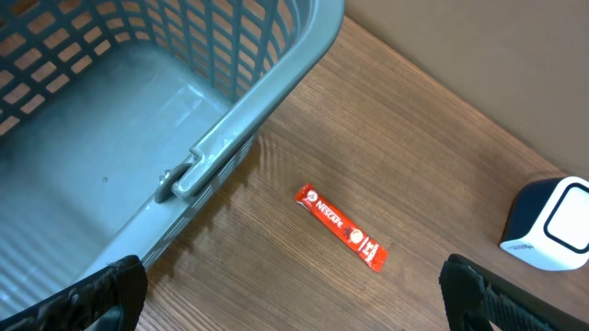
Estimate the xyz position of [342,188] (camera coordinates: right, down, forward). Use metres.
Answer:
(0.071, 0.034, 0.445)

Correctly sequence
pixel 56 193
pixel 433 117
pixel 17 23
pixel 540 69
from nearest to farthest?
pixel 17 23 < pixel 56 193 < pixel 540 69 < pixel 433 117

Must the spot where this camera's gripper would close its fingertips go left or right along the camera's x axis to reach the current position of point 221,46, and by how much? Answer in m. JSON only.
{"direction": "left", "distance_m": 0.079}

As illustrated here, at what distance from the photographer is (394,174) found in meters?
0.46

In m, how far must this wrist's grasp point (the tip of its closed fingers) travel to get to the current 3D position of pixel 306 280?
0.33

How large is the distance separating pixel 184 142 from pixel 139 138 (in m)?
0.06

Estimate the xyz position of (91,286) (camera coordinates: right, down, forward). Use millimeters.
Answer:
(-50, 29, 72)

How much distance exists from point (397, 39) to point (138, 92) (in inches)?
16.57

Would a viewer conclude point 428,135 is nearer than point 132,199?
No

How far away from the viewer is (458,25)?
424mm

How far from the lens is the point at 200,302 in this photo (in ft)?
1.24

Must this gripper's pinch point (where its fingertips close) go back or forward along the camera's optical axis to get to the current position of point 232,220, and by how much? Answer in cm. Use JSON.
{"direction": "forward", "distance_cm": 31.5}

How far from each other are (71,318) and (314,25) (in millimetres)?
158

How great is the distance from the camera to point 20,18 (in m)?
0.29

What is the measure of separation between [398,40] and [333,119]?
187 millimetres

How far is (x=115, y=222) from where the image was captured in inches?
14.57

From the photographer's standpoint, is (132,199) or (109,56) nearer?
(132,199)

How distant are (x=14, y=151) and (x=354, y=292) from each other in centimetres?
47.3

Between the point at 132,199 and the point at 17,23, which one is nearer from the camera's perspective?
the point at 17,23

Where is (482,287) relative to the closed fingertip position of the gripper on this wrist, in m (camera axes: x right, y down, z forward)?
(0.048, -0.003, -0.021)

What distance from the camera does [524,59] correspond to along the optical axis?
40.6 centimetres

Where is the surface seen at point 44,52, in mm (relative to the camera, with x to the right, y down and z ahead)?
(-280, -127, 330)

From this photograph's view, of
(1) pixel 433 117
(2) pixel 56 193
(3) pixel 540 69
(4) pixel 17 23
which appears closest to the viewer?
(4) pixel 17 23

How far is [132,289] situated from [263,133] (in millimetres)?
372

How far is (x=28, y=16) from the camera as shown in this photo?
0.29 meters

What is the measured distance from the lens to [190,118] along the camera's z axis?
1.365 ft

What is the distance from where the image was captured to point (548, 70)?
397 mm
